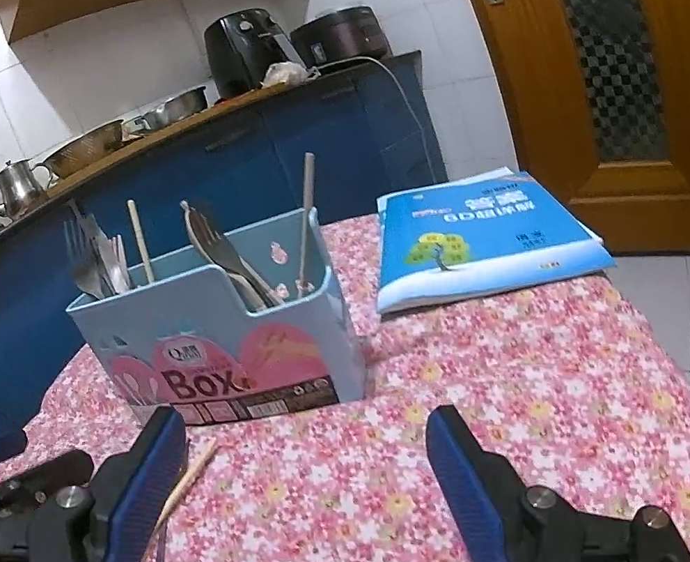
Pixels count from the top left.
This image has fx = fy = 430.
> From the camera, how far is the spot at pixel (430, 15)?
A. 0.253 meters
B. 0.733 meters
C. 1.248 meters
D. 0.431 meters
C. 1.248 meters
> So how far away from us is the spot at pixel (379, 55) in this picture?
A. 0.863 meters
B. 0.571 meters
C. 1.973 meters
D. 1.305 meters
D. 1.305 meters
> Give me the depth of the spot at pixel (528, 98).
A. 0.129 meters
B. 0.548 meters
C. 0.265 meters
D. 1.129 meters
D. 1.129 meters
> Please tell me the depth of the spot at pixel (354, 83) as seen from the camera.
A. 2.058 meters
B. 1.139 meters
B. 1.139 meters
